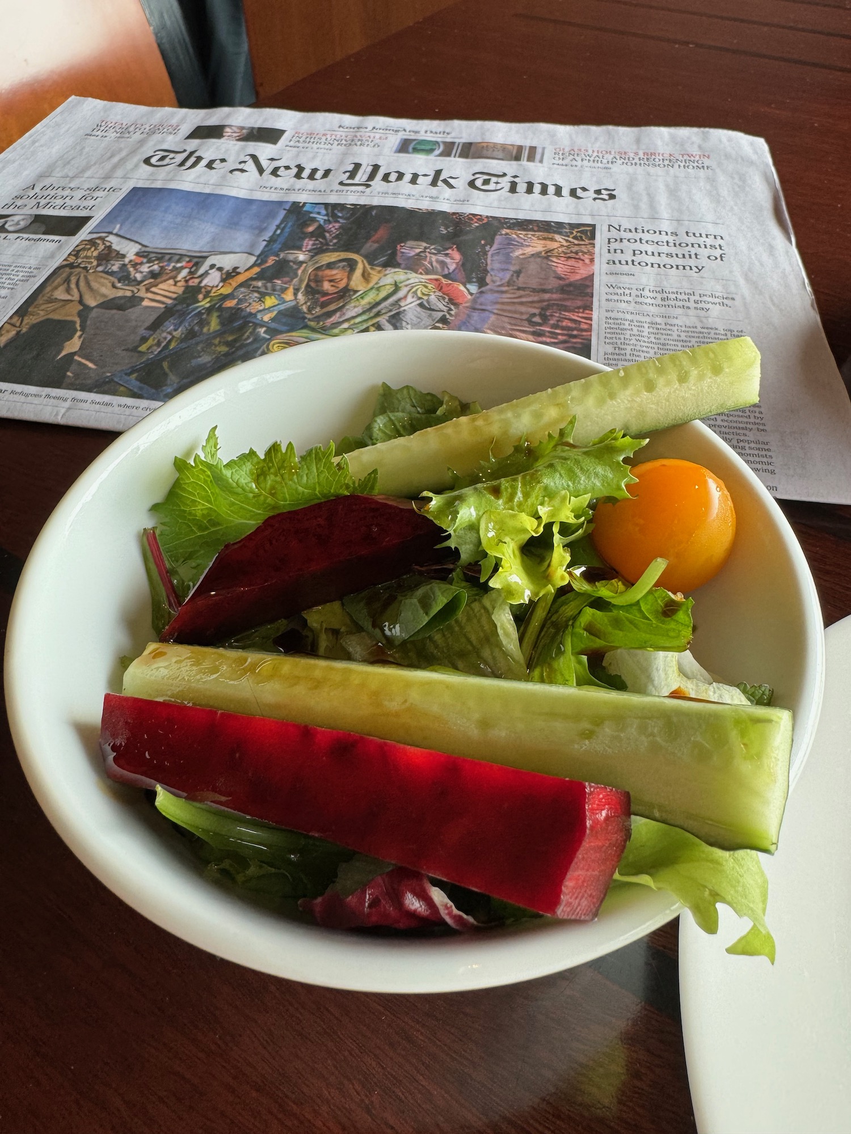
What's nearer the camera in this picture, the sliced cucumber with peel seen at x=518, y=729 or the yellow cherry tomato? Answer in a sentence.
Of the sliced cucumber with peel seen at x=518, y=729 and the yellow cherry tomato, the camera is closer to the sliced cucumber with peel.
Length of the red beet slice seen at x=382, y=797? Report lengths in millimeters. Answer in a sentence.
Judging from the image, the red beet slice seen at x=382, y=797 is about 96 millimeters long.
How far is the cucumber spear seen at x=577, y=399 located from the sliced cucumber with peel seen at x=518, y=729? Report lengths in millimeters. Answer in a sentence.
The Euclidean distance from the cucumber spear seen at x=577, y=399 to the sliced cucumber with peel seen at x=518, y=729 measures 95 millimeters.
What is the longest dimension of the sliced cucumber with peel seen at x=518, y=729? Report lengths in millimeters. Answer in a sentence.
The object referred to as the sliced cucumber with peel seen at x=518, y=729 is roughly 125 millimeters long.
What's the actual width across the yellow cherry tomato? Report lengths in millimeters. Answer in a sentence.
The yellow cherry tomato is roughly 32 millimeters across.
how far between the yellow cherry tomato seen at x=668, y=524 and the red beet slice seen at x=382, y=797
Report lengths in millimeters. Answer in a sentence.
Between the yellow cherry tomato seen at x=668, y=524 and the red beet slice seen at x=382, y=797, the distance is 100 millimeters.
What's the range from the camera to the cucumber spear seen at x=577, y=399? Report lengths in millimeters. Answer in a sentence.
The range from the camera to the cucumber spear seen at x=577, y=399 is 245 millimeters.
